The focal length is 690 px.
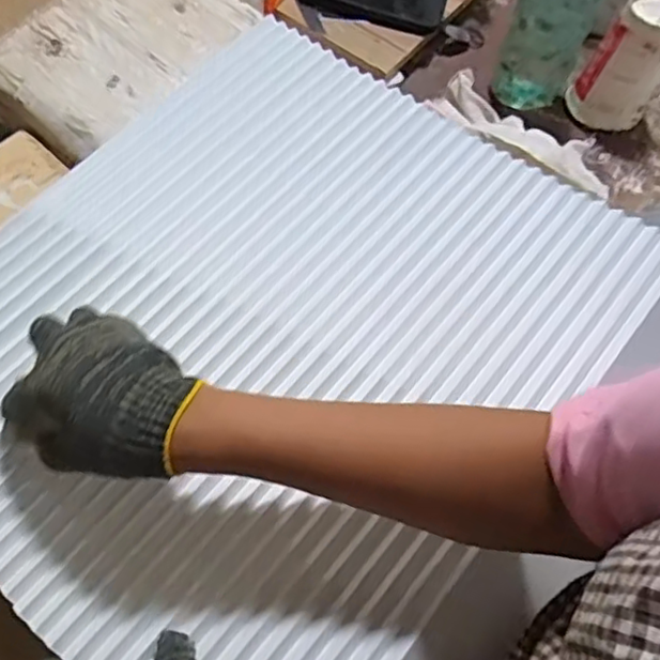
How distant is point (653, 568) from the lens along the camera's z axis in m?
0.278

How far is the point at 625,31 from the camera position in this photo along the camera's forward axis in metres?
0.749

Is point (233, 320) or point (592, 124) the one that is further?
point (592, 124)

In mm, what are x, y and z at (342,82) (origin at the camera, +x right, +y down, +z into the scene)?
(7, -244, 703)

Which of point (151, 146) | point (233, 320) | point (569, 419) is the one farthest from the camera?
point (151, 146)

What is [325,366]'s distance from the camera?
1.801 ft

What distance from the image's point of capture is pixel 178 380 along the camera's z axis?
41.2cm

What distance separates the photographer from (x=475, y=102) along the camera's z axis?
2.544ft

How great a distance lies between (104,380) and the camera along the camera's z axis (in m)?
0.402

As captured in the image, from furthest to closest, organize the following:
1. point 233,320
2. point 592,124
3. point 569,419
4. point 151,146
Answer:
point 592,124, point 151,146, point 233,320, point 569,419

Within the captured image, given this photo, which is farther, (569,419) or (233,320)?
(233,320)

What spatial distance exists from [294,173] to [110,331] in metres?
0.276

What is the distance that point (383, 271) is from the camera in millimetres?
609

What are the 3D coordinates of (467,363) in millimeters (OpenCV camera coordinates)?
(104, 28, 568)

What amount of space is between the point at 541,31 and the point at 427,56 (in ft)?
0.459

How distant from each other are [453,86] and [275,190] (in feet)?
0.970

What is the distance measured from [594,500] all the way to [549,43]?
1.818 ft

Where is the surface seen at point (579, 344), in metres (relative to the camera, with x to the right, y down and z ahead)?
(0.192, 0.014, 0.583)

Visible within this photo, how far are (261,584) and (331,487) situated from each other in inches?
3.93

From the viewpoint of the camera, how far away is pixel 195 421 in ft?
1.302

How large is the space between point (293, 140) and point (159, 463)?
1.230ft

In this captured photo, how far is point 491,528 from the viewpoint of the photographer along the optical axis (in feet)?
1.379
